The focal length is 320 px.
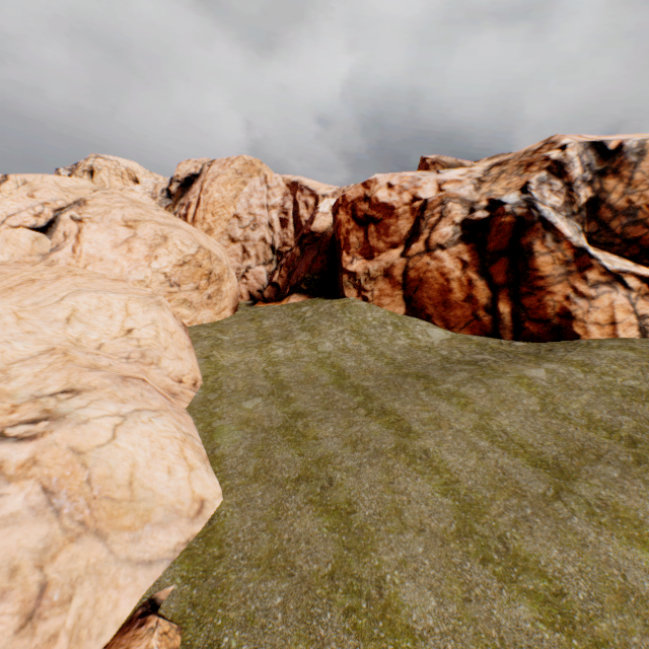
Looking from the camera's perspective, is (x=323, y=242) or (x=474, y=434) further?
(x=323, y=242)

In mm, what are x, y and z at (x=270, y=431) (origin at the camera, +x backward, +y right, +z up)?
(-11867, -1984, -3912)

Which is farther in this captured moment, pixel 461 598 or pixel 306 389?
pixel 306 389

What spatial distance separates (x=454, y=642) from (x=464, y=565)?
1515 millimetres

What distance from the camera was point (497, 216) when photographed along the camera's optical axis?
20828 millimetres

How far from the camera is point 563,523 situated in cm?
764

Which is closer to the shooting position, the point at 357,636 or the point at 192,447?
the point at 357,636

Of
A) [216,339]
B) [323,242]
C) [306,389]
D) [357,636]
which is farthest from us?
[323,242]

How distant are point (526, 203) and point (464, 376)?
41.7 feet

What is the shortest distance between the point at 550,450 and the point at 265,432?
932cm

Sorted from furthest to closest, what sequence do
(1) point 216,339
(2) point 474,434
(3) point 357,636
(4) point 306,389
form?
(1) point 216,339
(4) point 306,389
(2) point 474,434
(3) point 357,636

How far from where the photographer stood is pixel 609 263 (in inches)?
741

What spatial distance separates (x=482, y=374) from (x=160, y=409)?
43.6ft

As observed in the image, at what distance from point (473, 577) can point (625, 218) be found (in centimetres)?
2278

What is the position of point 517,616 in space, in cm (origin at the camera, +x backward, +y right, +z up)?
(-590, 351, -530)

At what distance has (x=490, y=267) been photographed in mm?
21234

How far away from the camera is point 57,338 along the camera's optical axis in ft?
40.4

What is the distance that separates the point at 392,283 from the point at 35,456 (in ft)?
71.6

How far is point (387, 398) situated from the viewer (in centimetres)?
1353

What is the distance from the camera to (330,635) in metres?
5.54

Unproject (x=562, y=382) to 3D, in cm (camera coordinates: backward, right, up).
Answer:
(-1359, 996, -244)

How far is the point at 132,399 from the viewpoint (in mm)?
9992

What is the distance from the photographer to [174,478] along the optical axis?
8.44m
